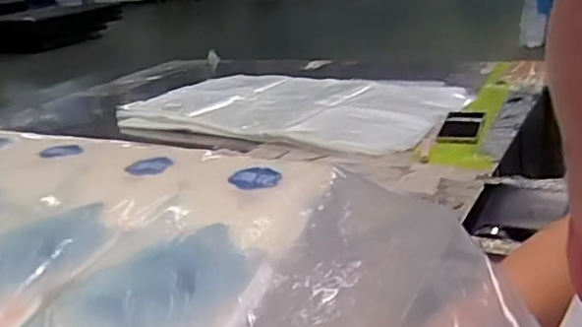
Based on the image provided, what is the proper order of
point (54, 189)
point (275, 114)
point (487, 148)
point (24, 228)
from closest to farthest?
point (24, 228) → point (54, 189) → point (487, 148) → point (275, 114)

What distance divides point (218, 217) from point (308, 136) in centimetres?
89.3

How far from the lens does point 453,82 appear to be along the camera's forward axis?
60.73 inches

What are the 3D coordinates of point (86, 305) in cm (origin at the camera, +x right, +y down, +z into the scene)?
(-8.8, 6.1, 25.1)

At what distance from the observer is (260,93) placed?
160.7 centimetres

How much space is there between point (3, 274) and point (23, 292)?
0.027 m

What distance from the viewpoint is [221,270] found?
27.0 centimetres

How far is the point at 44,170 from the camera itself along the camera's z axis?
0.421 m

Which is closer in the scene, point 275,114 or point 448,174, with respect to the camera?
point 448,174

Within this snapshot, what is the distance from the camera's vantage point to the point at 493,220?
2.714ft

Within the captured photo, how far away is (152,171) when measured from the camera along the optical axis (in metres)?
0.413

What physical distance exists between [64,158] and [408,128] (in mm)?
891

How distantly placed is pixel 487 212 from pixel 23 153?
0.634m

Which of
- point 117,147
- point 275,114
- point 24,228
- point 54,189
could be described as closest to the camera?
point 24,228

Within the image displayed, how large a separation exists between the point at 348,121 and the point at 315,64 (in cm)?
71.3

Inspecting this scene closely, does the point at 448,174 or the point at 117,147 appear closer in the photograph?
the point at 117,147

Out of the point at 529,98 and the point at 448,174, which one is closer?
the point at 448,174

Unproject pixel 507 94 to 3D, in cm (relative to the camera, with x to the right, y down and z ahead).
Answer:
(51.6, -16.5, 139.7)

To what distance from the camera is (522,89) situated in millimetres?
1410

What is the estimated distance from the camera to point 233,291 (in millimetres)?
256

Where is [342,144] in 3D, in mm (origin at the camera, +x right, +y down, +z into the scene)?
(102, -38, 1157)

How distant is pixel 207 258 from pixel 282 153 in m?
0.898

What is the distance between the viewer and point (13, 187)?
15.78 inches
